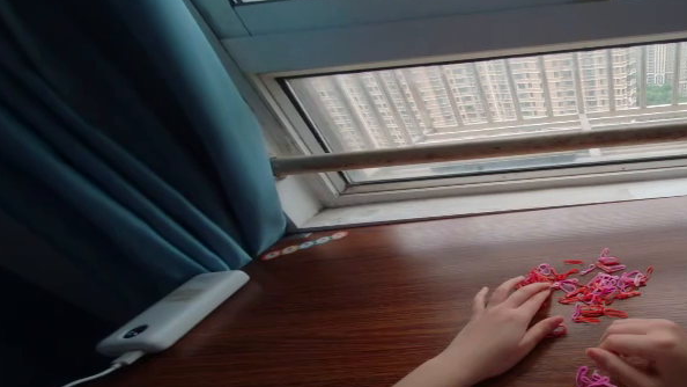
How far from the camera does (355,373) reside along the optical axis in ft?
1.298

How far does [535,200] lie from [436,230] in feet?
0.631

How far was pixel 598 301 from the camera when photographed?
1.044ft

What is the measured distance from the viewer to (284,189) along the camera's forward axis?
32.04 inches

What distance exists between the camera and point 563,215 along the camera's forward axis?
1.813 ft

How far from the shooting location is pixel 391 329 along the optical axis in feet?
1.426

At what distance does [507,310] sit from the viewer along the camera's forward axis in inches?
12.82

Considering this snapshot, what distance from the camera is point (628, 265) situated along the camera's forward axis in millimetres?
347

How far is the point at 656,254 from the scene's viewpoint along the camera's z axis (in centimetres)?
34.2

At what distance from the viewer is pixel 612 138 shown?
45.3 centimetres

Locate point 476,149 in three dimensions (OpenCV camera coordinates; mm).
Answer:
(185, -98, 575)

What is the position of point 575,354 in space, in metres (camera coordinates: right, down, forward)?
(0.188, 0.200, 0.278)

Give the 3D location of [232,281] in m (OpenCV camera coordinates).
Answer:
(-0.142, 0.168, 0.677)
